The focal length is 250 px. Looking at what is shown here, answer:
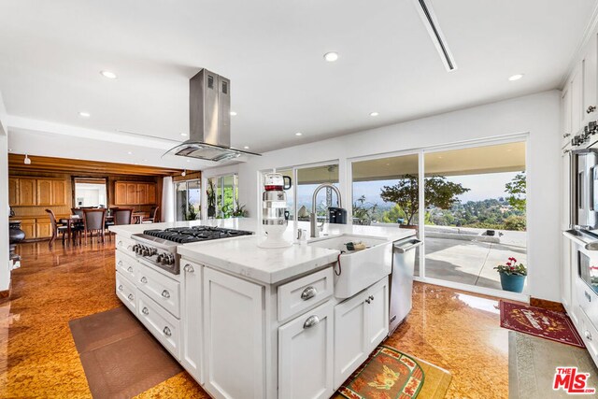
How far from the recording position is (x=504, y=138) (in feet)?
9.81

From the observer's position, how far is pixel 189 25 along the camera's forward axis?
5.53 ft

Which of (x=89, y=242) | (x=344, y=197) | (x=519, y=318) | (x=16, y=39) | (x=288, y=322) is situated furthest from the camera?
(x=89, y=242)

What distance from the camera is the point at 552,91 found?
8.61ft

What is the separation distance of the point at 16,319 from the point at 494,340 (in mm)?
4371

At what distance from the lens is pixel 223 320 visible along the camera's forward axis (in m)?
1.21

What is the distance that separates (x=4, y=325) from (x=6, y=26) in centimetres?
251

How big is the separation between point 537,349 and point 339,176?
3263mm

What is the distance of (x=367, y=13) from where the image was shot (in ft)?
5.17

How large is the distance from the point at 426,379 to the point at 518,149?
2902mm

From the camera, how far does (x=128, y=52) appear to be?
198cm

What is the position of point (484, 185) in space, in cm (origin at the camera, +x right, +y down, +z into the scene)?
(241, -18, 320)

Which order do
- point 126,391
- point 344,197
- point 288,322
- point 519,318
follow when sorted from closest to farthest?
point 288,322
point 126,391
point 519,318
point 344,197

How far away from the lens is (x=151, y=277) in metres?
1.86

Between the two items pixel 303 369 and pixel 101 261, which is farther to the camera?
pixel 101 261

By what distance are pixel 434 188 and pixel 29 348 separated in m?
4.56

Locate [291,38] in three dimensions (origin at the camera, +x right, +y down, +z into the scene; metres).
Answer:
(-0.05, -1.19, 1.82)

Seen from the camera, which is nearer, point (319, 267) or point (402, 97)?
point (319, 267)

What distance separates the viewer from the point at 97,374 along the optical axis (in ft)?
5.37

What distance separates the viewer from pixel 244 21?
165cm

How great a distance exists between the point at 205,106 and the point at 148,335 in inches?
80.9

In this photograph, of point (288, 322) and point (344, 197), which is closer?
point (288, 322)

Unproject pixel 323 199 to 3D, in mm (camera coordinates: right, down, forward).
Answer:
(521, 0, 5180)
